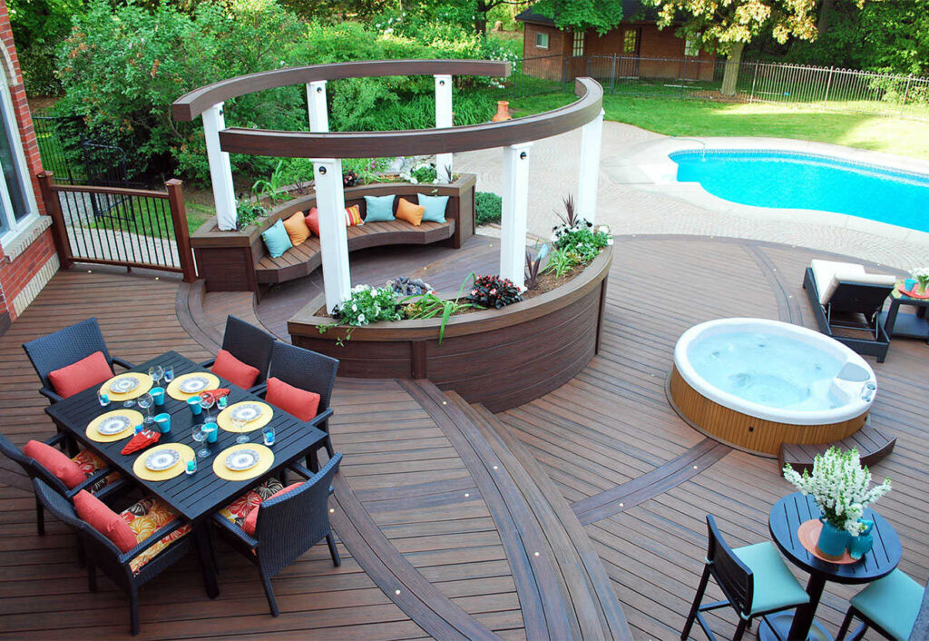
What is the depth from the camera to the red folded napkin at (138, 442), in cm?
439.8
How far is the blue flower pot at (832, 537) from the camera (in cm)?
401.2
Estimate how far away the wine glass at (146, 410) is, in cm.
467.6
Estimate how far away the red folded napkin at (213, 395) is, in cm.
482.4
